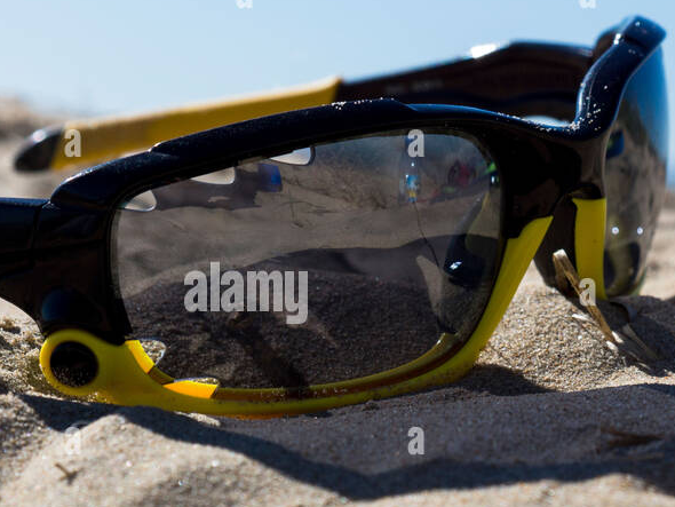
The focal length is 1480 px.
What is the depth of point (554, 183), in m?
0.25
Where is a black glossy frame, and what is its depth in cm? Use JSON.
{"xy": [87, 204], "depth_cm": 22.7}
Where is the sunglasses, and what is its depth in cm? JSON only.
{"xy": [279, 226], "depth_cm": 23.6}
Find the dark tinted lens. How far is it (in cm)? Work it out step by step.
Location: (314, 261)
Edges: (122, 300), (498, 223)
Size in pixels = √((498 - 122)² + (300 - 223)²) = 384 px
Real size ≈ 6.2 cm
Distance = focal length × real size / size in pixels = 1480 × 6.2 / 384 = 23.9 cm
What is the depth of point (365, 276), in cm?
24.1
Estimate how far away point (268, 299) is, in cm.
23.8
